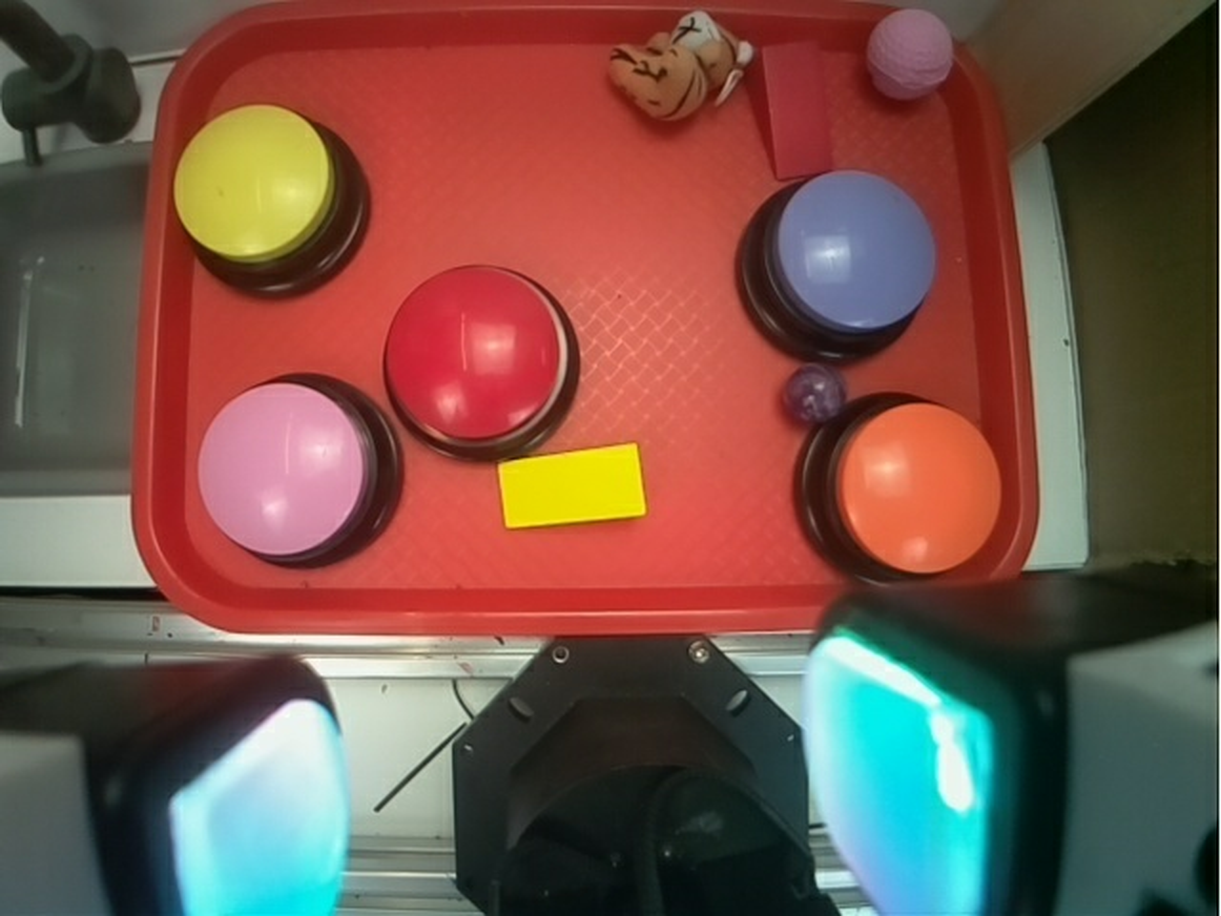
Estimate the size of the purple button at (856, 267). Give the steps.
Physical size ~ 7.3 cm
Edges: (812, 178), (888, 330)
Size in the image = sqrt((888 - 812)**2 + (330 - 178)**2) = 170 px
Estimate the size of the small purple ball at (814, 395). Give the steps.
Physical size ~ 2.7 cm
Edges: (792, 418), (838, 372)
Size in the image = sqrt((838 - 792)**2 + (418 - 372)**2) = 65 px
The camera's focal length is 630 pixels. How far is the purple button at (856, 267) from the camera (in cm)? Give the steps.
Distance from the camera = focal length * physical size / size in the image = 630 * 7.3 / 170 = 27.1 cm
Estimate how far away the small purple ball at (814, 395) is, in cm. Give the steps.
Distance from the camera = focal length * physical size / size in the image = 630 * 2.7 / 65 = 26.2 cm
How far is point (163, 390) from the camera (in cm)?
28.8
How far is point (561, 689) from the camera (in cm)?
27.6
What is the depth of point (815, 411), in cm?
27.2
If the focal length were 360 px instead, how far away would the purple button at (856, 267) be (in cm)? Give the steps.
Distance from the camera = focal length * physical size / size in the image = 360 * 7.3 / 170 = 15.5 cm
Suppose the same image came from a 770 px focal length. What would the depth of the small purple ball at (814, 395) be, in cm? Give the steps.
Distance from the camera = focal length * physical size / size in the image = 770 * 2.7 / 65 = 32.0 cm
